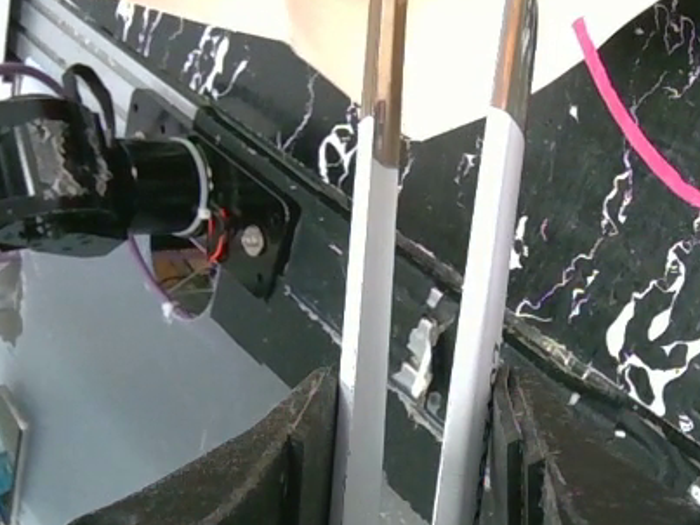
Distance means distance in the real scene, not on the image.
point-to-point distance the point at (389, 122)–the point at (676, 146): 187 mm
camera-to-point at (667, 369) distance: 298 mm
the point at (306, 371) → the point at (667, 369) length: 236 mm
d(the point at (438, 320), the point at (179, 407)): 274 mm
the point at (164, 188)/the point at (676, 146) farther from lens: the point at (164, 188)
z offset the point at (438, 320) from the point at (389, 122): 243 mm
